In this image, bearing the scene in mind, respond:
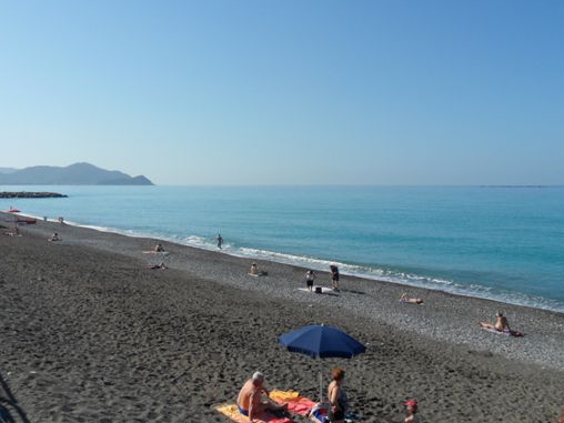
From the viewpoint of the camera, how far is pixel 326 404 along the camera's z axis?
29.2 ft

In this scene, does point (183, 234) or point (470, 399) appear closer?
point (470, 399)

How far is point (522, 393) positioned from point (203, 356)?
7.91 metres

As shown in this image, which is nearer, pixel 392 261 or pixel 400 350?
pixel 400 350

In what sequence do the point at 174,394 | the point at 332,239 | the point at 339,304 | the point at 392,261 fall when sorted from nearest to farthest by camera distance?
1. the point at 174,394
2. the point at 339,304
3. the point at 392,261
4. the point at 332,239

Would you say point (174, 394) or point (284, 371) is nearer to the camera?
point (174, 394)

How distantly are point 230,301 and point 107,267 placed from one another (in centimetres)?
977

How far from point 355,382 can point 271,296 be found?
1122cm

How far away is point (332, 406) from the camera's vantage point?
733 cm

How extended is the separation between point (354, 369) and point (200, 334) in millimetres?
4573

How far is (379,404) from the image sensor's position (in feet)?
31.9

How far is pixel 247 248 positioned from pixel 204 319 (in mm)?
29121

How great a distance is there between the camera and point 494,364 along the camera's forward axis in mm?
14209

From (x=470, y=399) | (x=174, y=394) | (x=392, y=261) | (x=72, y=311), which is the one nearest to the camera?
(x=174, y=394)

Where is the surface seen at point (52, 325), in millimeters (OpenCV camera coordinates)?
(-6136, 3066, 11796)

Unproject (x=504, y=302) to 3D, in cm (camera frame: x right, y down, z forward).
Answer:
(1210, 496, 2542)

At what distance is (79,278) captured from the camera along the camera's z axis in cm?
1980

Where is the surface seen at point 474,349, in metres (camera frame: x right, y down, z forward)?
(6.59, 4.73, 16.01)

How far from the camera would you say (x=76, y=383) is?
334 inches

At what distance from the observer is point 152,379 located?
954cm

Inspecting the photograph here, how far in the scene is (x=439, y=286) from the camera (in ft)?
95.3

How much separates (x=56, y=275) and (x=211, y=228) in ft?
142

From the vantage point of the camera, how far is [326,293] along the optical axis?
78.8ft
